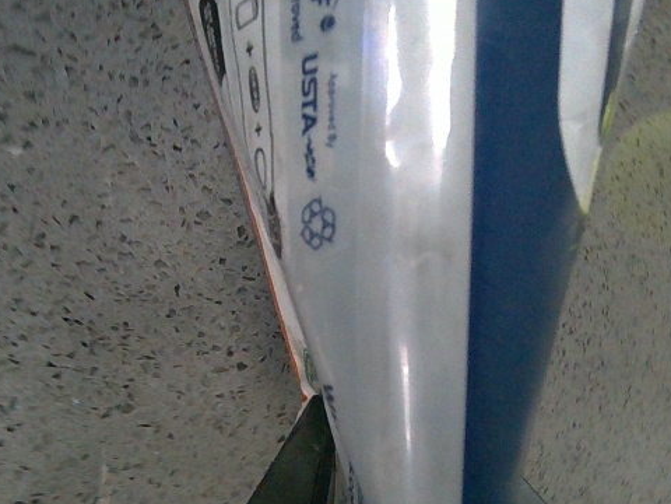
- measured depth of the can at pixel column 431, row 298: 55 millimetres.
- depth to pixel column 84, row 2: 118 millimetres.
- real distance pixel column 30, row 377 to the can at pixel column 431, row 298: 102 millimetres.
- camera range to pixel column 290, row 480: 73 millimetres.
- dist pixel column 87, row 305 to pixel column 143, row 493: 49 millimetres.
- pixel column 320, row 118 depth value: 61 millimetres.
- dist pixel column 320, row 118 to pixel column 315, row 84: 4 millimetres.
- depth excess of pixel column 143, row 493 over pixel column 315, row 84: 71 millimetres.
